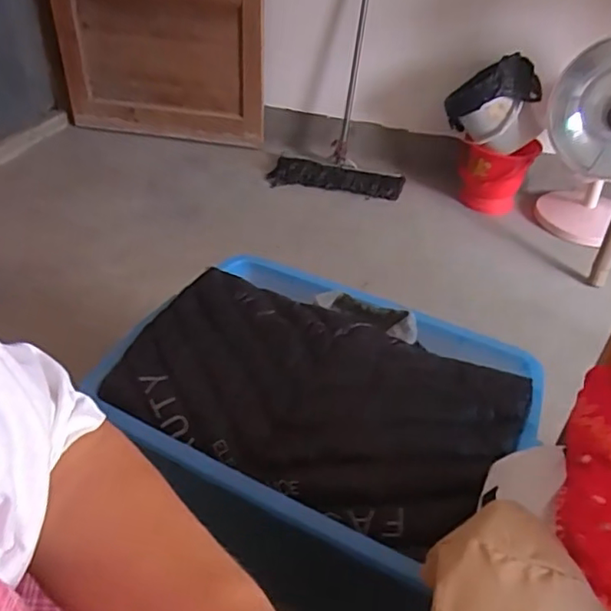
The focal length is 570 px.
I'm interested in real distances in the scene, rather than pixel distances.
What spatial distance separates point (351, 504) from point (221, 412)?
210mm

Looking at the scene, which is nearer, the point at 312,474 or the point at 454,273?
the point at 312,474

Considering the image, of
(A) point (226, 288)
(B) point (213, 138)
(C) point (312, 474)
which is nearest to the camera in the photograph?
(C) point (312, 474)

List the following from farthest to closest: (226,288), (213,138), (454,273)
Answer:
(213,138) > (454,273) > (226,288)

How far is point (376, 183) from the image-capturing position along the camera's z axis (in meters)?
2.109

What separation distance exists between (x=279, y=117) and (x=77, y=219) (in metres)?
0.940

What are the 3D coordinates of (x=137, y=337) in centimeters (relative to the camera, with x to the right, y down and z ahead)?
(-25.3, 4.8, 86.1)

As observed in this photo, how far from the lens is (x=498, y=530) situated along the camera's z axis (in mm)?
377

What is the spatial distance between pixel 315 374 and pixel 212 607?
550 mm

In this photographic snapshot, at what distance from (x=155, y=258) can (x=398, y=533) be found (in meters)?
1.250

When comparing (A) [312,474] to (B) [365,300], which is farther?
(B) [365,300]

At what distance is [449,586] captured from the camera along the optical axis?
13.21 inches

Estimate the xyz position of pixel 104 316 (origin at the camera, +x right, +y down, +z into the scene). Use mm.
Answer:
(-542, 30, 1535)

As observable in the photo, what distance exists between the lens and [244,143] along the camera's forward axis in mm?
2317

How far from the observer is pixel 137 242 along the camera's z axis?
175.5 centimetres

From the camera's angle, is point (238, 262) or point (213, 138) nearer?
point (238, 262)

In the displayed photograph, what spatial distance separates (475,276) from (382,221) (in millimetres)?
380

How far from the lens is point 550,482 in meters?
0.591

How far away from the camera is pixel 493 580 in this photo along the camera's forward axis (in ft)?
1.116

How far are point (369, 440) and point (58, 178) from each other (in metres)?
1.690

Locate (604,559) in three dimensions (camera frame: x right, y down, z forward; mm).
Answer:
(238, 202, 454)

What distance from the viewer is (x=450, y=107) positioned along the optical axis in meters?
1.931

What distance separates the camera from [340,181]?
6.879 ft
